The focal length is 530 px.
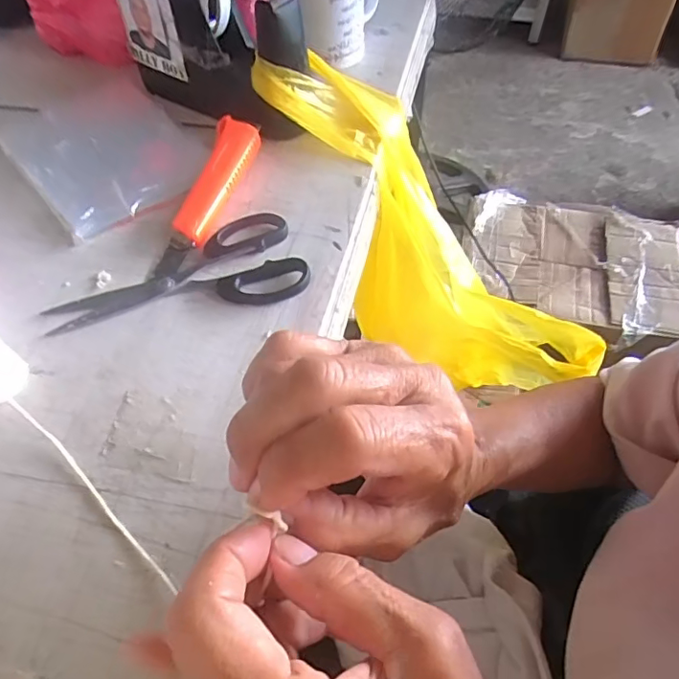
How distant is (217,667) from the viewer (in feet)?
0.411

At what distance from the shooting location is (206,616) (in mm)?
131

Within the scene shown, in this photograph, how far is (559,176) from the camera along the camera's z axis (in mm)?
1556

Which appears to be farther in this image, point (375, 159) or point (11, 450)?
point (375, 159)

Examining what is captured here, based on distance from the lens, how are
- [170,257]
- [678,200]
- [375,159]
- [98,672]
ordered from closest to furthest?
[98,672] < [170,257] < [375,159] < [678,200]

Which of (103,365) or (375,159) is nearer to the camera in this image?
(103,365)

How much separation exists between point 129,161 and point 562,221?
90.3 centimetres

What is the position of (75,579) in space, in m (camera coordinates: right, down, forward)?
(-0.131, 0.120, 0.268)

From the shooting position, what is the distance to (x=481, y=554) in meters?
0.364

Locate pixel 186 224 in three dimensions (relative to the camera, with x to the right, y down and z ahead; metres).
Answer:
(-0.111, -0.083, 0.402)

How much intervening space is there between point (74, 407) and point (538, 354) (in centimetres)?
33.5

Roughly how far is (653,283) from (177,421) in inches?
38.80

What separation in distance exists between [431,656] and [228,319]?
10.22 inches

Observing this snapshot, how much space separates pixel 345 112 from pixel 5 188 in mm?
286

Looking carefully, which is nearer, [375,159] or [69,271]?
[69,271]

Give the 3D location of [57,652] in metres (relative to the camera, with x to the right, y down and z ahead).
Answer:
(-0.130, 0.145, 0.248)

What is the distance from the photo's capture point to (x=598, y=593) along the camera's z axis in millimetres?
271

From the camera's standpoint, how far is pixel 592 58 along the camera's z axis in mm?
1811

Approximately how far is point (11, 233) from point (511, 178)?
1.389m

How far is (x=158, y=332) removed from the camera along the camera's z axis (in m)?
0.355

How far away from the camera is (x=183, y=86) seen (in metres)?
0.501

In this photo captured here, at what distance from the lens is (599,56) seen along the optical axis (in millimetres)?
1797

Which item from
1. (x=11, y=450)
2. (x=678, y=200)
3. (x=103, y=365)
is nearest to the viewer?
(x=11, y=450)
